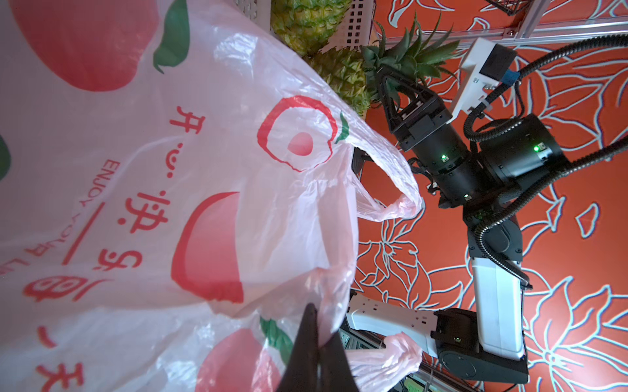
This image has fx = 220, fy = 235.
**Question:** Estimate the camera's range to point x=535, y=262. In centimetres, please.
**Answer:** Approximately 60.0 cm.

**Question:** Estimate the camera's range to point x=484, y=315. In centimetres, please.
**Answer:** Approximately 31.8 cm.

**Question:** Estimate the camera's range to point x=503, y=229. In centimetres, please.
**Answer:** Approximately 27.4 cm.

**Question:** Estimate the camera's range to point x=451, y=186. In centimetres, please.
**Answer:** Approximately 28.7 cm.

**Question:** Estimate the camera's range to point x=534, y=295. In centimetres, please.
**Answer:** Approximately 60.1 cm.

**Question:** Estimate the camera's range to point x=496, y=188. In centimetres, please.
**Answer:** Approximately 27.1 cm.

